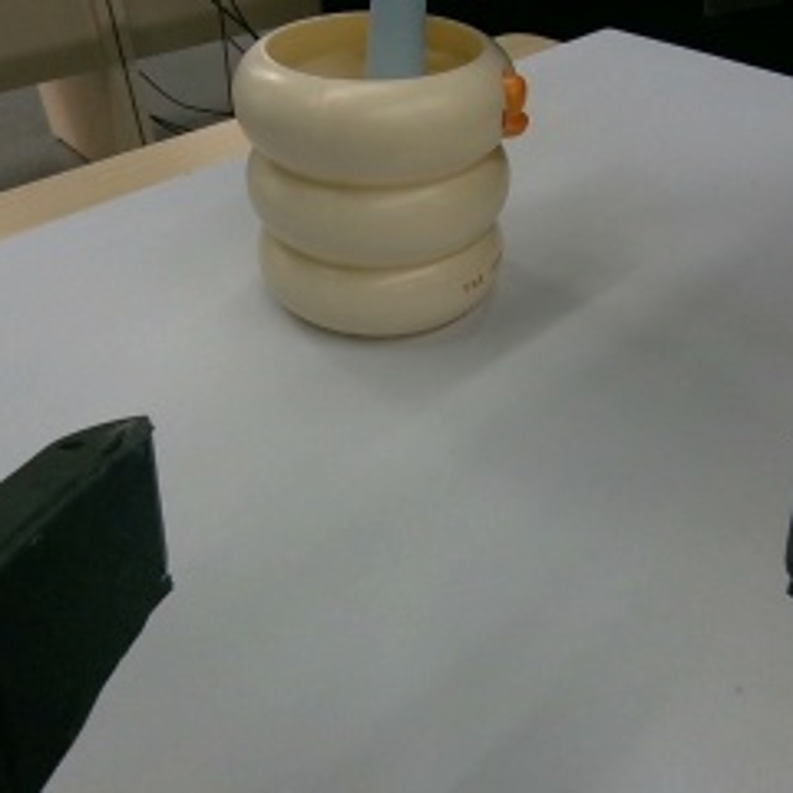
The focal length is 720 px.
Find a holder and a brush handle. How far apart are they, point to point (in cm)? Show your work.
Holder: at (378, 183), depth ≈ 24.3 cm
Brush handle: at (398, 34), depth ≈ 25.1 cm
Difference in the image plane ≈ 5.6 cm
Depth difference = 25.1 - 24.3 = 0.8 cm
Total distance = sqrt(difference in the image plane^2 + depth difference^2) = sqrt(5.6^2 + 0.8^2) = 5.7 cm
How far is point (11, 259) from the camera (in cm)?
33.3
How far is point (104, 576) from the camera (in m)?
0.076
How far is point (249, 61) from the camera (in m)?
0.246
